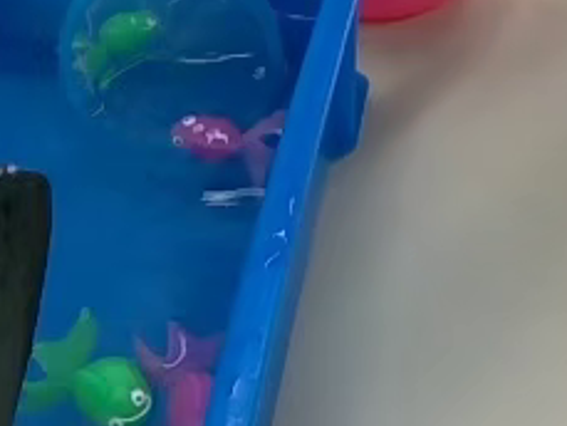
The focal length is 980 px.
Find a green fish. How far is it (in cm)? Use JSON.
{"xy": [127, 38], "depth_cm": 34.6}
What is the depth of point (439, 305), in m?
0.312
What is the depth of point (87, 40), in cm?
34.3
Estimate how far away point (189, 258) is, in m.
0.297
